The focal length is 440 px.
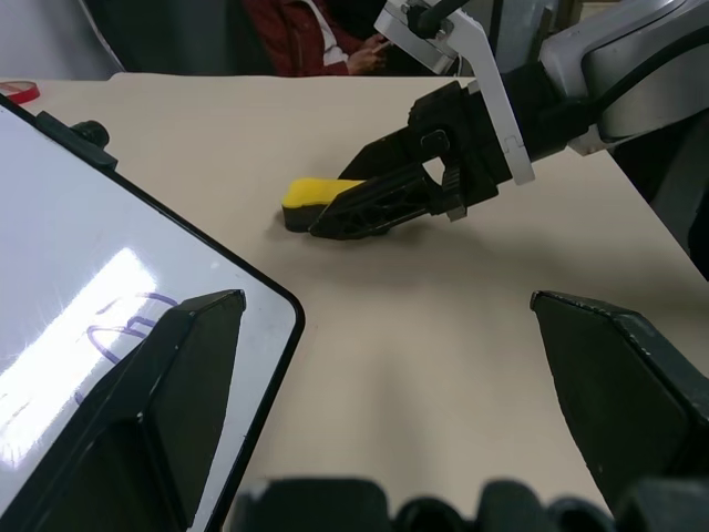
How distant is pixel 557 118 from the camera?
8.01 inches

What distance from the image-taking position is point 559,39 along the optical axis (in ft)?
0.67

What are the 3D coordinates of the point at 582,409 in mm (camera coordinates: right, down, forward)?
(44, 26, 82)

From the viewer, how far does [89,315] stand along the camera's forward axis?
15.0 centimetres

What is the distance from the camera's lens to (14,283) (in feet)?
0.46

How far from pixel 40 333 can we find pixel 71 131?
0.10 meters

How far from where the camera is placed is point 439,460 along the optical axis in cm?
16.5

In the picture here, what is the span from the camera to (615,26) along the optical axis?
189 mm

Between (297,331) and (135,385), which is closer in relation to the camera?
(135,385)

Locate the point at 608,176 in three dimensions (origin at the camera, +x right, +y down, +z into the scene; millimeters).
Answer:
(200, -74, 335)

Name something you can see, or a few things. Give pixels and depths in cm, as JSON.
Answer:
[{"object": "eraser", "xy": [316, 193], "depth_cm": 27.7}]

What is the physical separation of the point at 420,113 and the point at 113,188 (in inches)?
6.02

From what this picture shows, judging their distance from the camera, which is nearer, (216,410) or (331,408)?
(216,410)

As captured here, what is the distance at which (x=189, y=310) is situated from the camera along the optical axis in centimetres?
7.8

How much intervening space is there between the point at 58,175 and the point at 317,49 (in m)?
1.03

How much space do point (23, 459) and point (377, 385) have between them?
0.13 m

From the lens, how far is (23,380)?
127 mm
